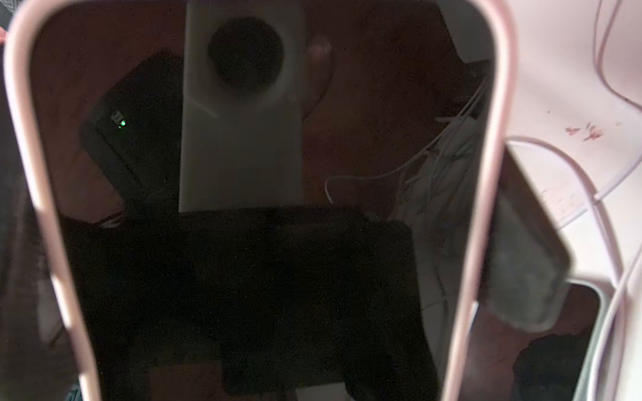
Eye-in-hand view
Tell me how far into the scene point column 590, row 312 sits, measured from the camera.
23 cm
Which is the more faraway one, point column 503, row 313 or point column 585, row 190?
point column 585, row 190
Estimate the camera's range to point column 601, row 297.
23 cm
depth of point column 565, row 269
7 cm
